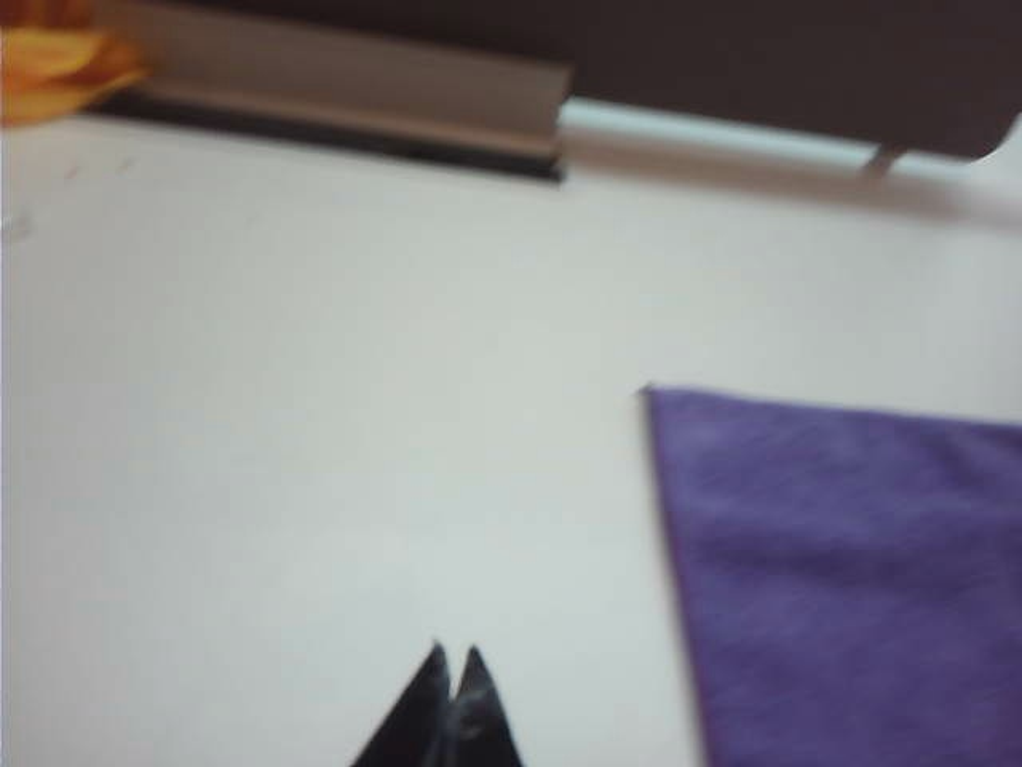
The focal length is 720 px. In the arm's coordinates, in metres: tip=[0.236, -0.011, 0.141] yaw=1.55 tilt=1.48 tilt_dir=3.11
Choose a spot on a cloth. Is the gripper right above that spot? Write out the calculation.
Cloth: pixel (847, 542)
Going straight down, the gripper lands: below the picture
Error right in the picture ≈ 0.147 m
Error up in the picture ≈ 0.145 m
Picture right, in the arm's axes = (cos(yaw), sin(yaw)) = (cos(1.55), sin(1.55)) = (0.021, 1.000)
Picture up, in the arm's axes = (-sin(yaw), cos(yaw)) = (-1.000, 0.021)
Move = error right * picture right + error up * picture up = 0.147 * (0.021, 1.000) + 0.145 * (-1.000, 0.021) = (-0.142, 0.150) m
Goal = tip + move = (0.236, -0.011) + (-0.142, 0.150) = (0.094, 0.139) m
Length of the move = sqrt((-0.142)^2 + 0.150^2) = 0.207 m
Lined up (within 0.02 m)? 0.207 >= 0.02, so no
